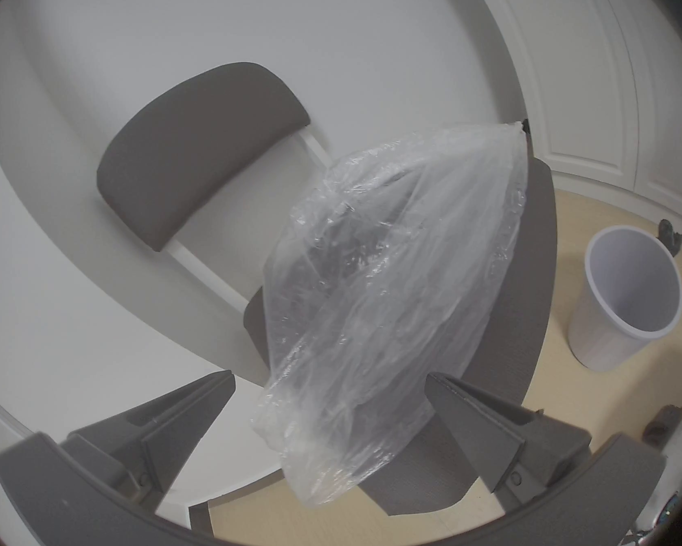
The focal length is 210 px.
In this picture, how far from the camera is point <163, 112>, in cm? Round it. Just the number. 21
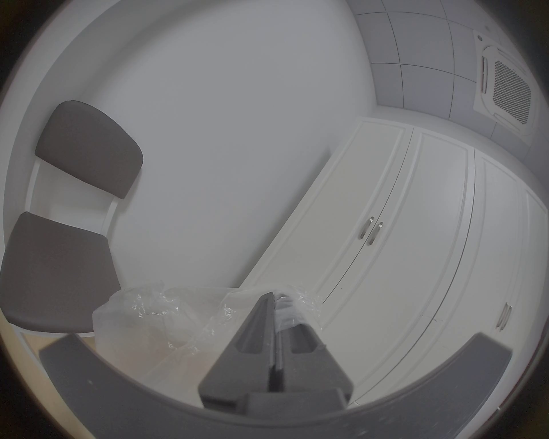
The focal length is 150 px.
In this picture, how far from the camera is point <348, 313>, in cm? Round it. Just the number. 48
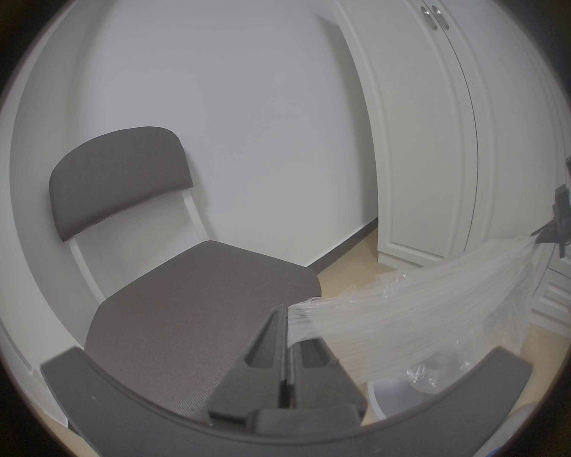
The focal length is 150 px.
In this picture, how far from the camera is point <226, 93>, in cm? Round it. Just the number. 40
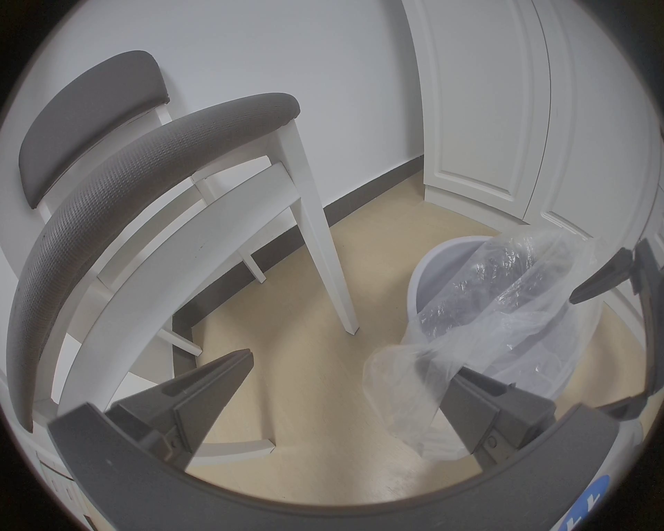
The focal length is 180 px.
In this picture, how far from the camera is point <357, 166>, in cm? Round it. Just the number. 68
